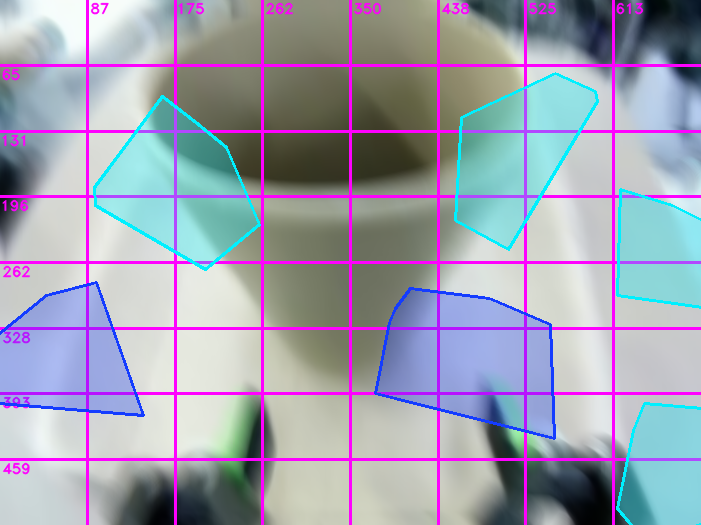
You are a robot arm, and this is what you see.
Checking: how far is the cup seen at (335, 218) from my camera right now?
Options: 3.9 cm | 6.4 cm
6.4 cm
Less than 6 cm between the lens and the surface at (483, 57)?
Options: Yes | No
No
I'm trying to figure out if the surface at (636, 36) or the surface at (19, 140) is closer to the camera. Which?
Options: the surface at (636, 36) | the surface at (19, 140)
the surface at (636, 36)
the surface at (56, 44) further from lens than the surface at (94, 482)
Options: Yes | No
Yes
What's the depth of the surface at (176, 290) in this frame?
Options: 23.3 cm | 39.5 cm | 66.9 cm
23.3 cm
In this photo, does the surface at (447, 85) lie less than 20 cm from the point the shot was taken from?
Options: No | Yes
Yes
